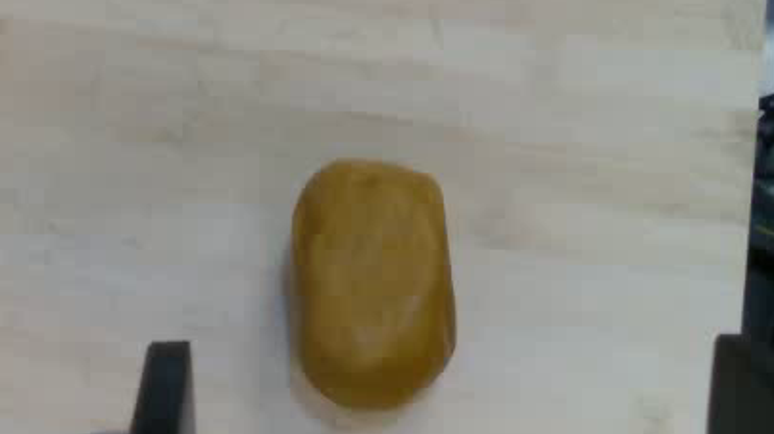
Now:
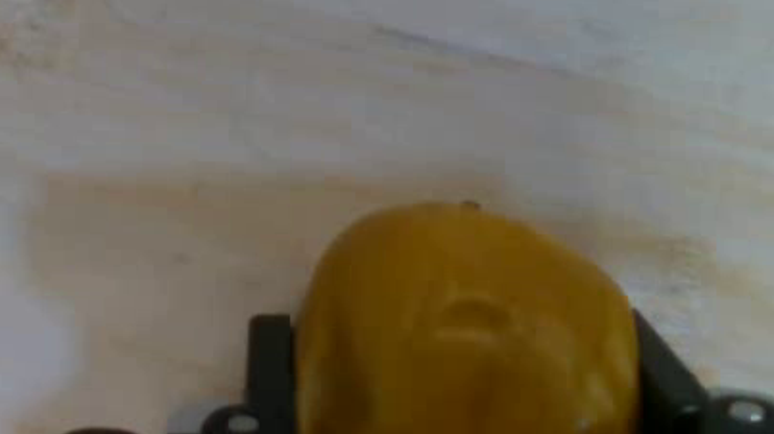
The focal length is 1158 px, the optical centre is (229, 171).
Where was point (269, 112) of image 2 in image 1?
[297, 155]
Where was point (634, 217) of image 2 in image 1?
[475, 185]
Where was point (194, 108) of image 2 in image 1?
[262, 157]
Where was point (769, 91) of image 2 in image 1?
[530, 124]
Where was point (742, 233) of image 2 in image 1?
[527, 186]
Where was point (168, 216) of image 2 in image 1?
[252, 206]
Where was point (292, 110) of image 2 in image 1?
[308, 153]
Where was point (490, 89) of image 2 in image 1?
[401, 135]
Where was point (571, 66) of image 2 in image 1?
[437, 122]
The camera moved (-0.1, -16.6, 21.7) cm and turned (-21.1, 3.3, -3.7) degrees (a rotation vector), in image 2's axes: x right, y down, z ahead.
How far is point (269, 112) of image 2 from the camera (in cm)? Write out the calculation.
Same point in image 1: (297, 155)
Lens distortion: small
Without the rotation = (297, 155) rotated by (21.1, -3.3, 3.7) degrees = (248, -291)
Parallax in y = -291 - 112 = -403 px
Pixels from centre = -291 - 171 = -462 px
Depth = (focal length · move down - pixels from centre · move ahead) / parallax = (1158 · (-16.6) - (-462) · 21.7) / (-403) = (-19222.8 - (-10025.4)) / (-403) = -9197.4 / (-403) = 22.8 cm
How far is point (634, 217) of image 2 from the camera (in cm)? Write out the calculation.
Same point in image 1: (475, 185)
Lens distortion: small
Without the rotation = (475, 185) rotated by (21.1, -3.3, 3.7) degrees = (432, -242)
Parallax in y = -242 - 217 = -459 px
Pixels from centre = -242 - 171 = -413 px
Depth = (focal length · move down - pixels from centre · move ahead) / parallax = (1158 · (-16.6) - (-413) · 21.7) / (-459) = (-19222.8 - (-8962.1)) / (-459) = -10260.7 / (-459) = 22.4 cm
